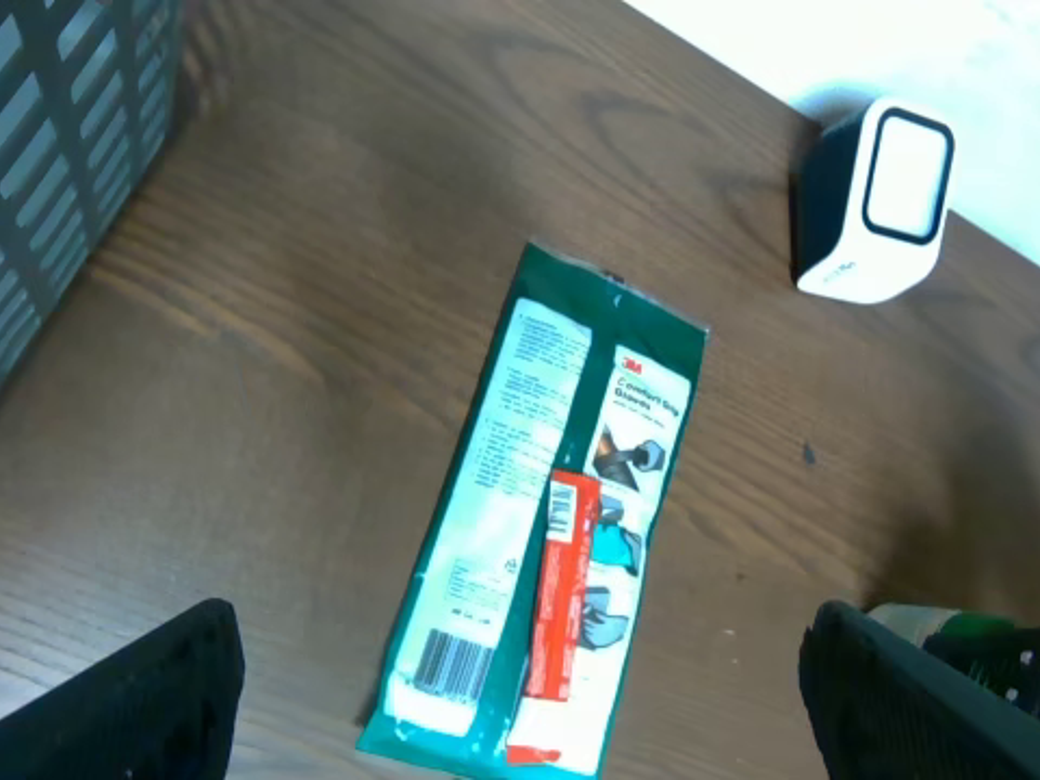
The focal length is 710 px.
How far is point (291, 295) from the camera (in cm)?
38.4
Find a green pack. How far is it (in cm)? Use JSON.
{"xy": [590, 369], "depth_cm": 43.1}
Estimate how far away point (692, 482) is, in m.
0.46
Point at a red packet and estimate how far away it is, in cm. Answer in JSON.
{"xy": [577, 505], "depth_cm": 40.6}
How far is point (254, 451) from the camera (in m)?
0.36
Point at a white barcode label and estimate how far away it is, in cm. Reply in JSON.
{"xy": [456, 659], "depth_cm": 36.7}
